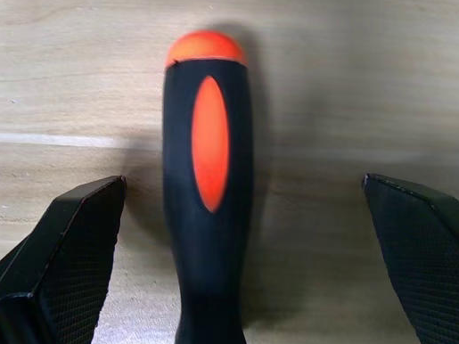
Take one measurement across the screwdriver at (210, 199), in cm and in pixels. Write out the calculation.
Real span ≈ 2.3 cm
Endpoints: (164, 199), (251, 199)
Apparent span = 251 − 164 = 87 px
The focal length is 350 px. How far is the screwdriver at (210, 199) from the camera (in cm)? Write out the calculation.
Distance = focal length × real span / apparent span = 350 × 2.3 / 87 = 9.3 cm
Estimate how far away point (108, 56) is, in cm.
11.5
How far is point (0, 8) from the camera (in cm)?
12.1
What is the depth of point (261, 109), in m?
0.110
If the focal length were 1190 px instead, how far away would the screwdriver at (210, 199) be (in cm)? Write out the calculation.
Distance = focal length × real span / apparent span = 1190 × 2.3 / 87 = 31.5 cm
